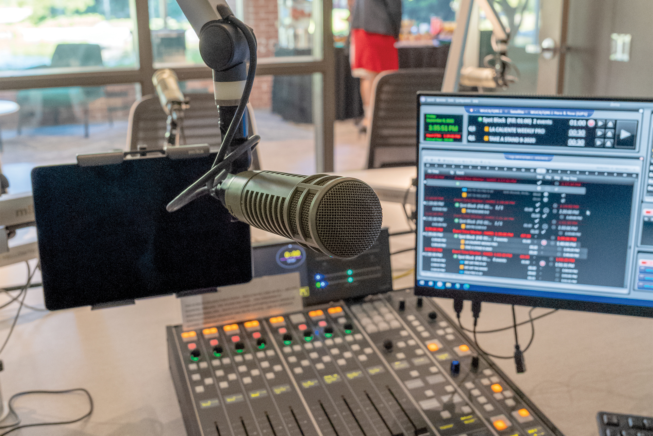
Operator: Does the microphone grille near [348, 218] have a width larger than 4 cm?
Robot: yes
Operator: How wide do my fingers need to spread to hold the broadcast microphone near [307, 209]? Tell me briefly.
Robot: I'd say 4.9 cm.
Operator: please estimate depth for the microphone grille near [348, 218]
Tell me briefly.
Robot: Looks like 62.8 cm.
